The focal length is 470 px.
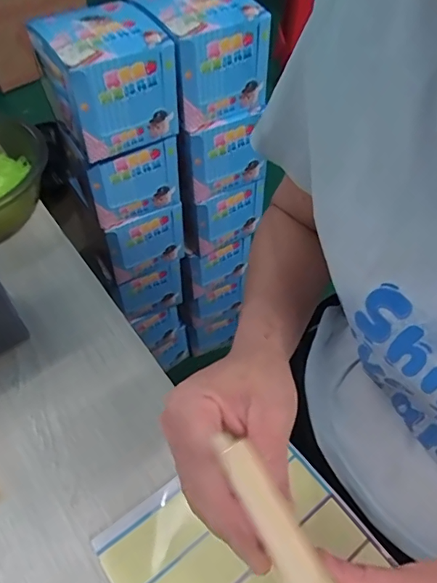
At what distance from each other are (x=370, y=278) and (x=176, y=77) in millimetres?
512

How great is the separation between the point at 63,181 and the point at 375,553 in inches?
42.31

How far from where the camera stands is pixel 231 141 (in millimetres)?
779

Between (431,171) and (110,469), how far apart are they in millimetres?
336

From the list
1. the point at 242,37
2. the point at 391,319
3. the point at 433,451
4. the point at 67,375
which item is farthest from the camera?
the point at 242,37

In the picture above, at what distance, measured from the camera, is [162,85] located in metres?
0.667

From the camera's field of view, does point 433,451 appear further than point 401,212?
Yes

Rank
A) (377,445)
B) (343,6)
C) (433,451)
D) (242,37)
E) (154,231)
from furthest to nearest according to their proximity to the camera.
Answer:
(154,231) > (242,37) > (377,445) > (433,451) > (343,6)

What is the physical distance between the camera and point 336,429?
0.383 meters

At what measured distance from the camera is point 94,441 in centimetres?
42.1

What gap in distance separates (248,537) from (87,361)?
307 millimetres

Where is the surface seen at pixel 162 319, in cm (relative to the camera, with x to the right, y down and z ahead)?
(-12.5, 6.3, 104.3)

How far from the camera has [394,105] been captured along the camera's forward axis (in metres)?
0.243

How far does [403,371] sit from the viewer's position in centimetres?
28.1

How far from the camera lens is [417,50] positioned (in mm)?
228

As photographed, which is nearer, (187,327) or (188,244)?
(188,244)

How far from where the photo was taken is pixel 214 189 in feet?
2.706

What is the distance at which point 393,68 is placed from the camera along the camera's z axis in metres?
0.237

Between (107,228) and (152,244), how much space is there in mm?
101

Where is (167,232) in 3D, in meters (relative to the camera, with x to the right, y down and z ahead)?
(-0.093, -0.106, 0.857)

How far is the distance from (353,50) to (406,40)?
2.8 cm

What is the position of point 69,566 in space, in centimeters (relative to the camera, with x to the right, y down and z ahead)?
(-11.6, 21.4, 35.7)

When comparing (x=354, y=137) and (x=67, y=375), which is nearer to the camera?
(x=354, y=137)
